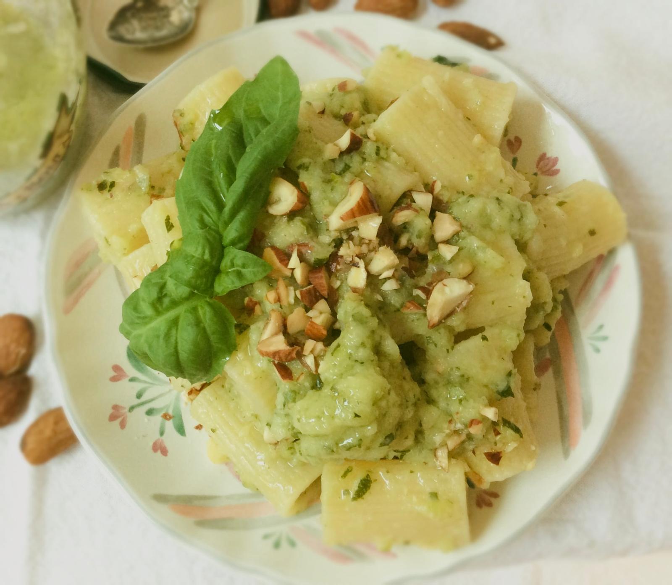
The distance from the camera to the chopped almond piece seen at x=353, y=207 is 264 millimeters.
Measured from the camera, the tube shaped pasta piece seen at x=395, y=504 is 279 millimeters away.
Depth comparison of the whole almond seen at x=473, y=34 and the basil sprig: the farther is the whole almond.
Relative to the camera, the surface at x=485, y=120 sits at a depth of 300 millimeters.
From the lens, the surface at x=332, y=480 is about 278 millimeters away.
